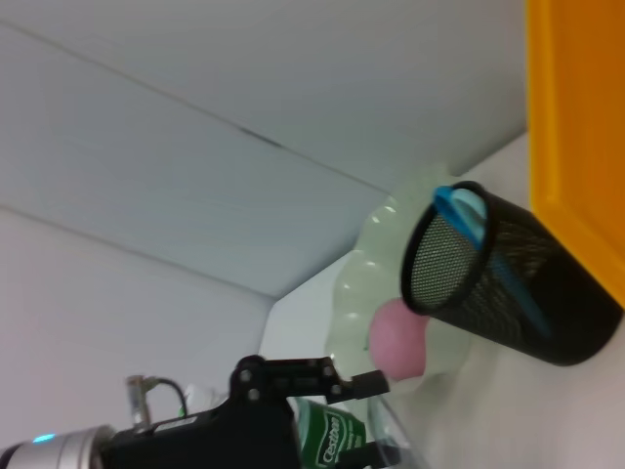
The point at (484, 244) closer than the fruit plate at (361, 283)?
yes
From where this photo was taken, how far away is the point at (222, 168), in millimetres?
664 mm
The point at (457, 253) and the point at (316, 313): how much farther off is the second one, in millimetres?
407 mm
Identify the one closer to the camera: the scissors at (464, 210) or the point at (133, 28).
the scissors at (464, 210)
